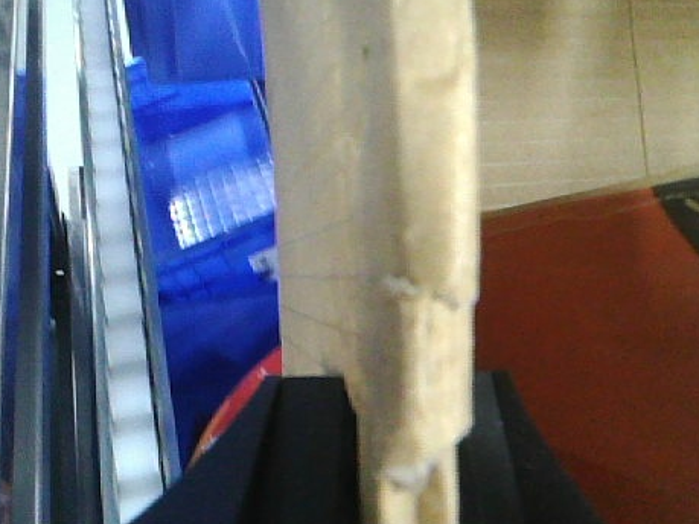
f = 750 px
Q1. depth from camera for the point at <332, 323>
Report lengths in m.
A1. Approx. 0.103m

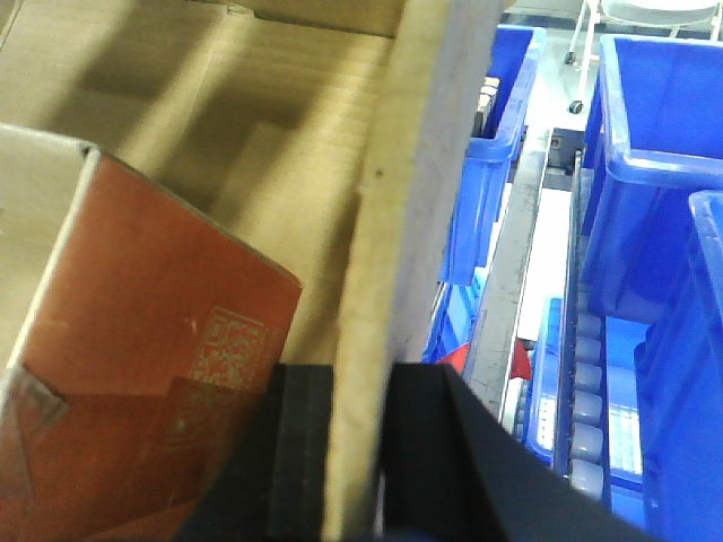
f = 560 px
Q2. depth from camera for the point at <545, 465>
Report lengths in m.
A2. Approx. 0.081m

